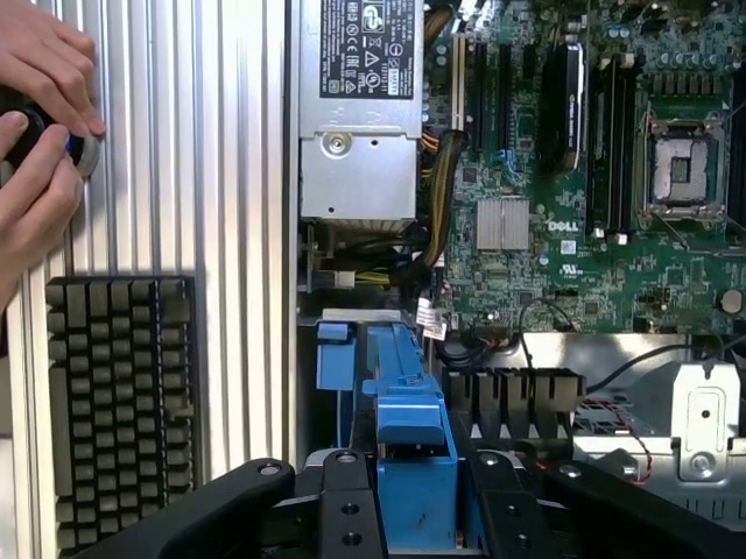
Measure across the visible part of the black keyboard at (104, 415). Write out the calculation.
Actual size ≈ 12.0 cm
Opposite edges: (53, 417), (194, 412)
Size in pixels = √((194 − 53)² + (417 − 412)²) = 141 px
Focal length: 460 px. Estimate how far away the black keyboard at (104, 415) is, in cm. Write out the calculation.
Distance = focal length × actual size / size in pixels = 460 × 12.0 / 141 = 39.1 cm
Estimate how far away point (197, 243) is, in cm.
42.2
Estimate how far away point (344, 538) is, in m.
0.076
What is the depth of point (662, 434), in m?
0.330
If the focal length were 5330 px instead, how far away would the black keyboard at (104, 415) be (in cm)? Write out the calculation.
Distance = focal length × actual size / size in pixels = 5330 × 12.0 / 141 = 453.6 cm
